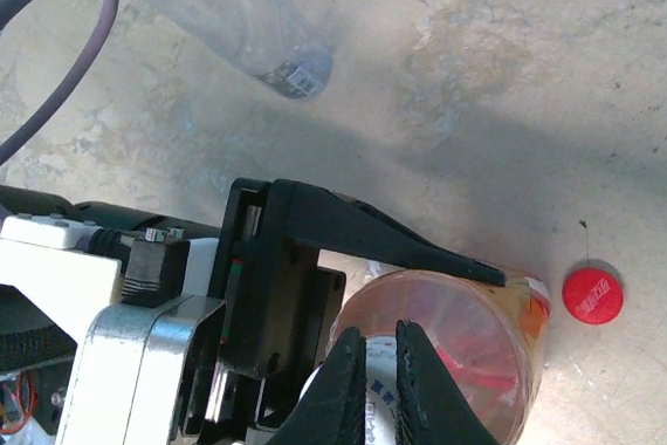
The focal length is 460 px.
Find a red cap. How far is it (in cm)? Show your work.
Position in the image: (591, 294)
Edges: (593, 267), (593, 323)
Span in the image = 323 − 267 = 56 px
True span ≈ 2.9 cm
Depth = focal length × true span ÷ span in the image = 460 × 2.9 ÷ 56 = 23.8 cm
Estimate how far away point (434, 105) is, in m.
0.30
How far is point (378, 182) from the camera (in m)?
0.31
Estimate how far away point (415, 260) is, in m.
0.16
